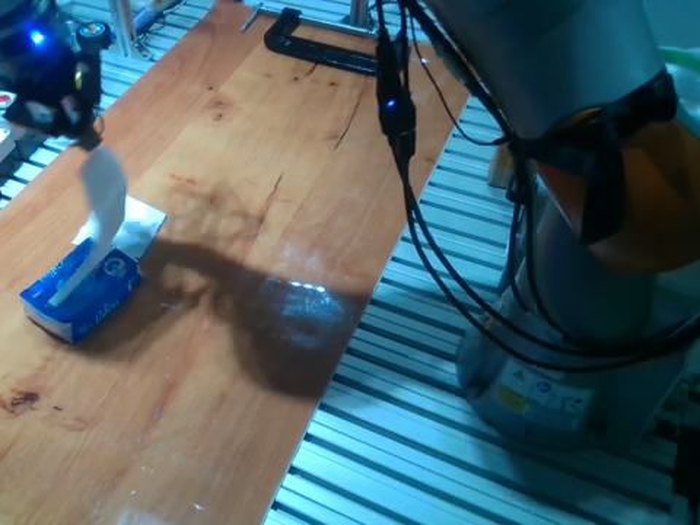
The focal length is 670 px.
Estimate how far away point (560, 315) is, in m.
0.661
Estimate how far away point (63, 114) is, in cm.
76.8
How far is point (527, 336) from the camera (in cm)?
69.0
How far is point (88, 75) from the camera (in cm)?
78.1
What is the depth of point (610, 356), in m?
0.655
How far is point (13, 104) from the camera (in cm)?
73.9
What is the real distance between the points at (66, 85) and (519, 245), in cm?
52.7
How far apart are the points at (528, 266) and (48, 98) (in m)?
0.546
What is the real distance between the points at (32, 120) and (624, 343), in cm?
65.8
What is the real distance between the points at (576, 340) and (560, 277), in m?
0.063
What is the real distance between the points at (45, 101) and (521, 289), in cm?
55.3
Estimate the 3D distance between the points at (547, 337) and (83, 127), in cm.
57.3
